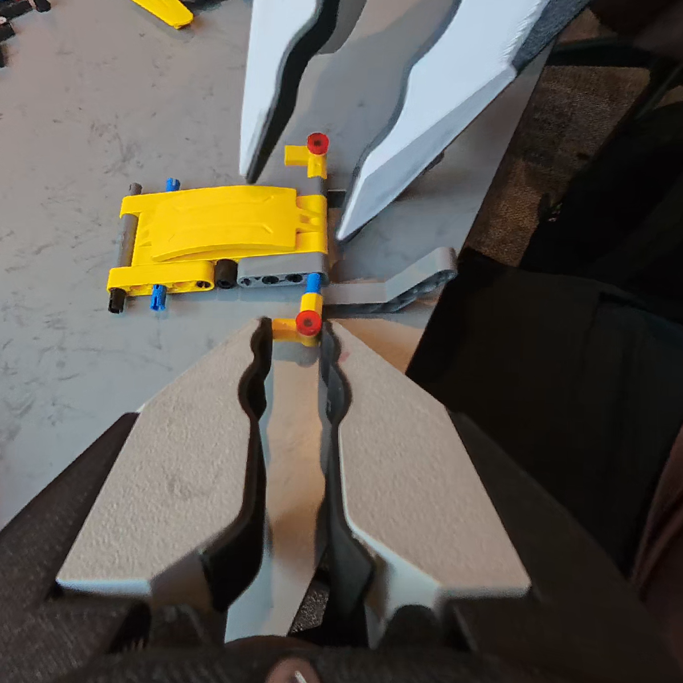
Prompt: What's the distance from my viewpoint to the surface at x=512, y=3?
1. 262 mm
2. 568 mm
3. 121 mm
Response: 3

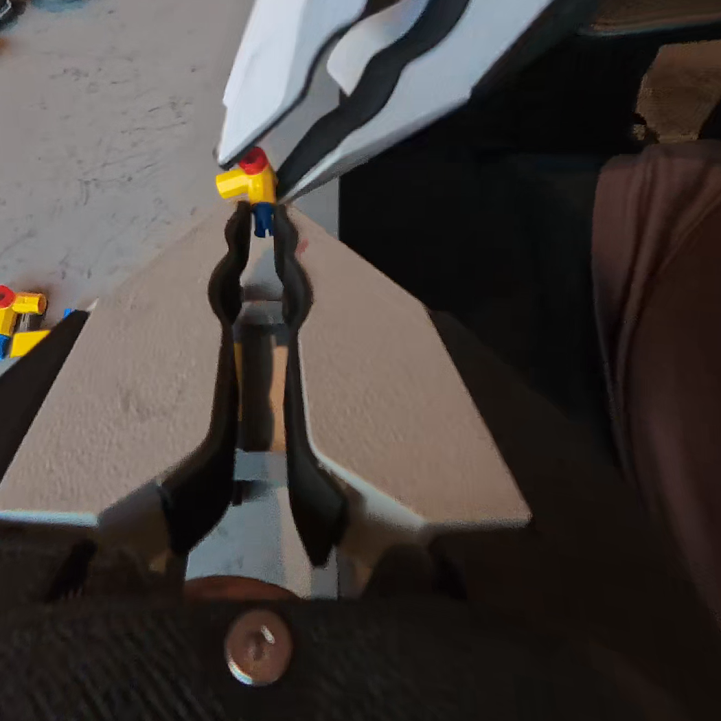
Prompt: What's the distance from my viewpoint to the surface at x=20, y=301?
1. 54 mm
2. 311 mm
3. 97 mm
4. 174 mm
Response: 4

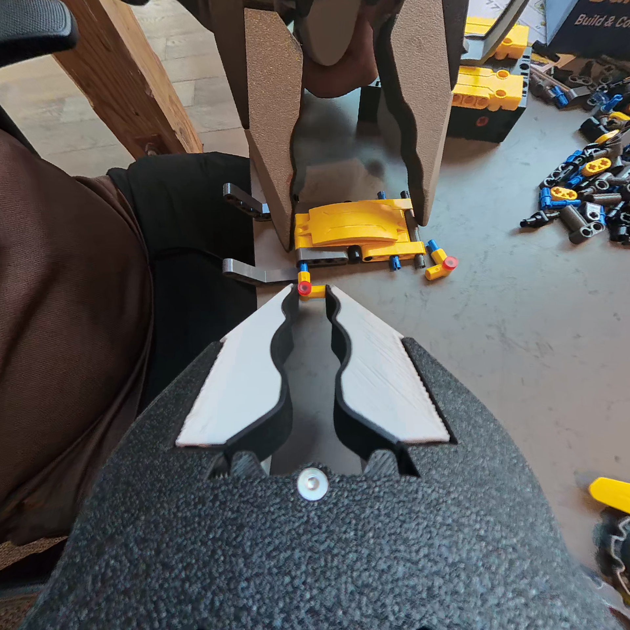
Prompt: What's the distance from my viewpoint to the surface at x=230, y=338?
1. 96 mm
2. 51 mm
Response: 1

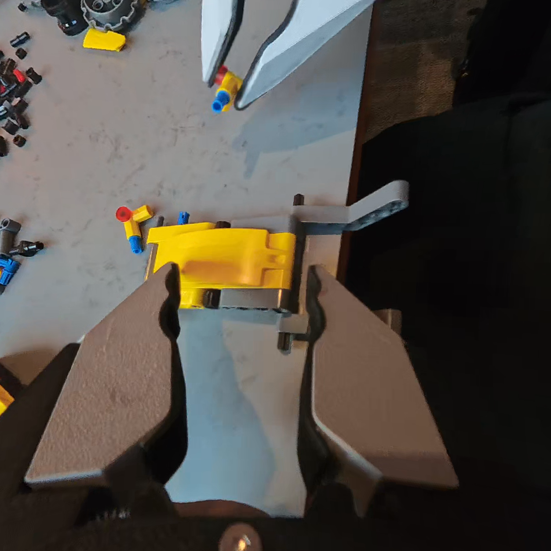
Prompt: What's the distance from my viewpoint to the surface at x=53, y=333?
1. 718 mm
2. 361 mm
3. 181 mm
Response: 3

